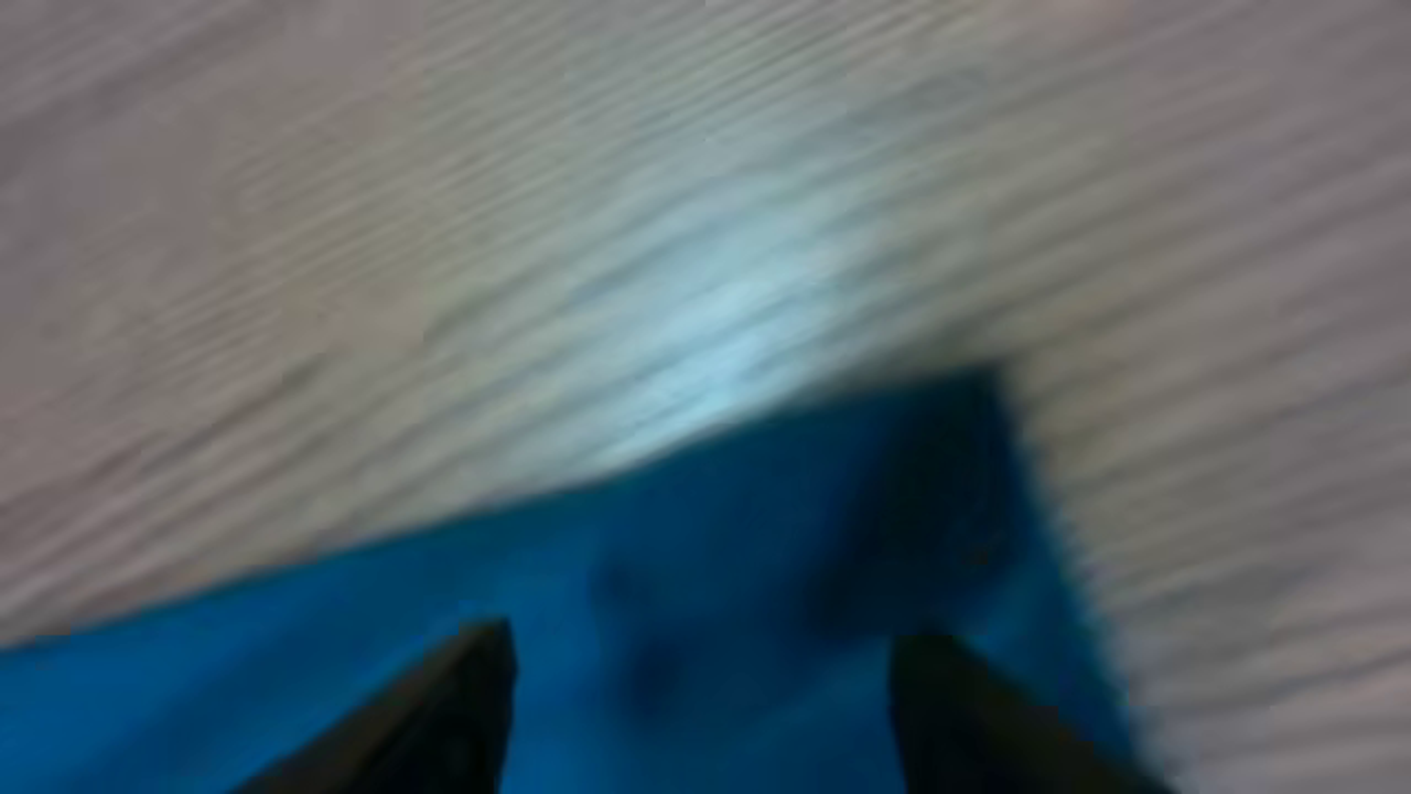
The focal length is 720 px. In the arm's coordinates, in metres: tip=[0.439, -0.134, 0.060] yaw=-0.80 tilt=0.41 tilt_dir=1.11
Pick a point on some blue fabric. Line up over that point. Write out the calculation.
Blue fabric: pixel (728, 572)
Spot straight below the gripper: (742, 538)
Error right in the image ~ -0.003 m
Error up in the image ~ -0.007 m
Image right, in the arm's axes = (cos(yaw), sin(yaw)) = (cos(-0.80), sin(-0.80)) = (0.697, -0.717)
Image up, in the arm's axes = (-sin(yaw), cos(yaw)) = (0.717, 0.697)
Move = error right * image right + error up * image up = -0.003 * (0.697, -0.717) + (-0.007) * (0.717, 0.697) = (-0.007, -0.003) m
Target = tip + move = (0.439, -0.134) + (-0.007, -0.003) = (0.432, -0.137) m
Length of the move = sqrt((-0.007)**2 + (-0.003)**2) = 0.008 m
Already lined up (within 0.02 m)? 0.008 < 0.02, so yes
